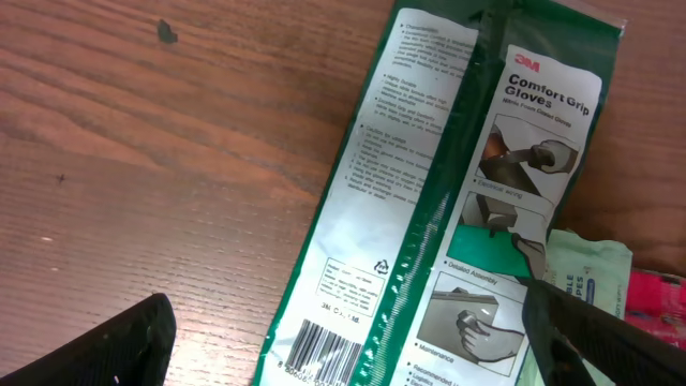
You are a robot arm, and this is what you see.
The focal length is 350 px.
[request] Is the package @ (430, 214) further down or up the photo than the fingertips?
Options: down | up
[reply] up
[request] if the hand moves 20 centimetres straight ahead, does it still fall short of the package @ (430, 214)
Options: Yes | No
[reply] No
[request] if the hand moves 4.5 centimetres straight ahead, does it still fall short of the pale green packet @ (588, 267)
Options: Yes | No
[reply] Yes
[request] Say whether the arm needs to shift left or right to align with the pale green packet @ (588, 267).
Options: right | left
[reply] right
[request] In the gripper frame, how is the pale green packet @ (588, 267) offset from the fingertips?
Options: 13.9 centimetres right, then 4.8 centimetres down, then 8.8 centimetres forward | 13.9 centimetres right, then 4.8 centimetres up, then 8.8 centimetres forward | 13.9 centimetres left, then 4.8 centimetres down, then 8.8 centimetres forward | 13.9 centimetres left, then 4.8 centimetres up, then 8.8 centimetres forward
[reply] 13.9 centimetres right, then 4.8 centimetres down, then 8.8 centimetres forward
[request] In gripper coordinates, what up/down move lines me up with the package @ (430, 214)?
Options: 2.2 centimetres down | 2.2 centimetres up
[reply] 2.2 centimetres down
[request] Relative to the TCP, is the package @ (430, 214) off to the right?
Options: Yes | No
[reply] Yes
